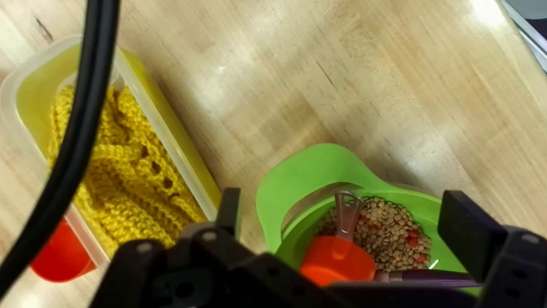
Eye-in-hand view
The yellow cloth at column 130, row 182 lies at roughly 29.5 cm from the camera.
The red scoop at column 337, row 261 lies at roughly 29.3 cm from the camera.
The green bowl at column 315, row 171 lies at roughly 26.4 cm from the camera.
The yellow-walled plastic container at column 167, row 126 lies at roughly 29.6 cm from the camera.
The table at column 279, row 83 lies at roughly 33.9 cm from the camera.
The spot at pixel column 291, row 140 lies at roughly 34.6 cm from the camera.
